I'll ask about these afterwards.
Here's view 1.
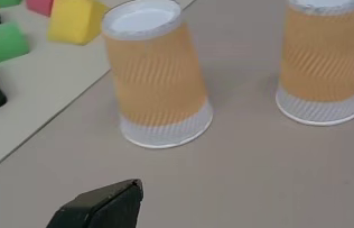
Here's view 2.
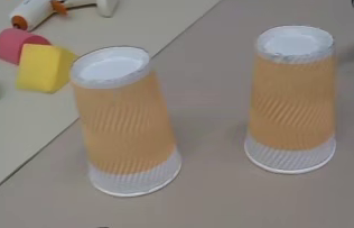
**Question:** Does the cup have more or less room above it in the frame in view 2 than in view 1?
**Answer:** More.

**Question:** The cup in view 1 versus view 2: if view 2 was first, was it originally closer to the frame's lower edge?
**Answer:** Yes.

